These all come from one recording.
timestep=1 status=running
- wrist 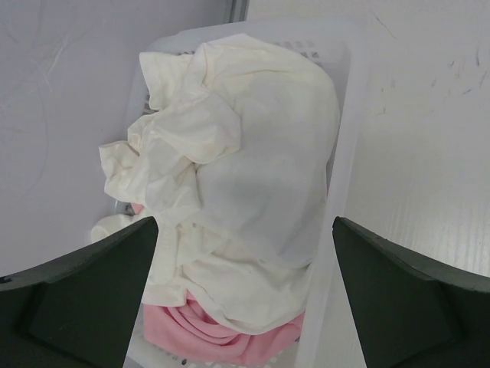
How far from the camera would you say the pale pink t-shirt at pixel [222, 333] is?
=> Approximately 0.288 meters
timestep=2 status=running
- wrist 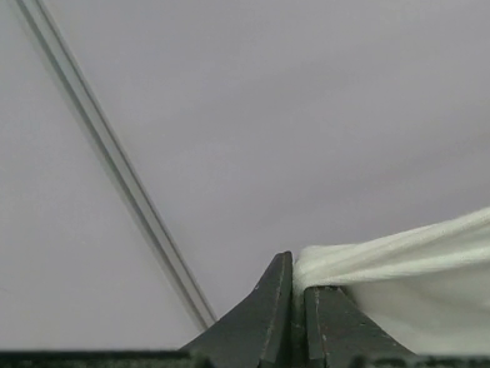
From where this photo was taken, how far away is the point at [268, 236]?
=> Approximately 0.809 meters
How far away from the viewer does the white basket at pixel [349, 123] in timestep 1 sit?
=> Approximately 0.223 meters
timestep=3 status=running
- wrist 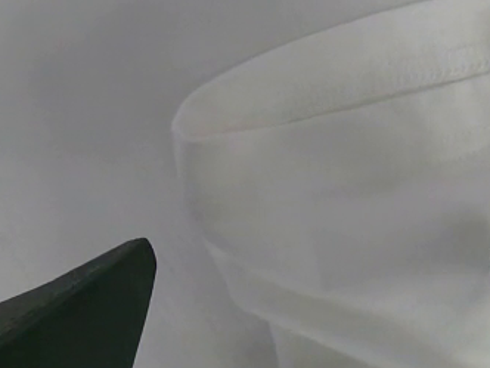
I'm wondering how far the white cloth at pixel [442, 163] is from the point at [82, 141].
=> Approximately 0.108 meters
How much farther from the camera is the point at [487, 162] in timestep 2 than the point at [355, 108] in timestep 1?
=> 0.487 meters
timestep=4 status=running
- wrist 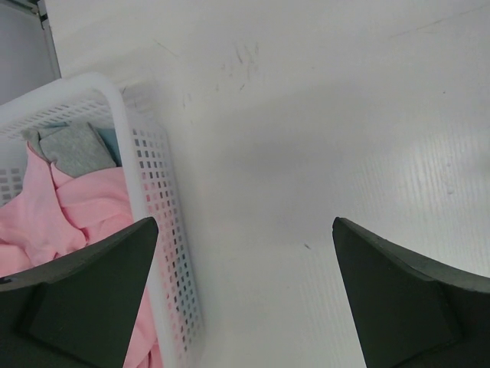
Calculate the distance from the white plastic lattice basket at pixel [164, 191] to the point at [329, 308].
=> Approximately 0.209 meters
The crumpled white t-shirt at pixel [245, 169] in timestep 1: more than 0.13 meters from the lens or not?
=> Yes
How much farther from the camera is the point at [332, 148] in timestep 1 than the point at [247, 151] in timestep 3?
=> 0.097 meters
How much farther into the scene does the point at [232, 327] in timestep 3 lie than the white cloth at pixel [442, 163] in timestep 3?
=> Approximately 0.031 meters
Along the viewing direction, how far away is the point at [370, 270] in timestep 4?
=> Approximately 0.104 meters
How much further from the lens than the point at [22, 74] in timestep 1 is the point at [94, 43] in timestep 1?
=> Approximately 0.049 meters
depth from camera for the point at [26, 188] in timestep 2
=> Approximately 0.807 meters
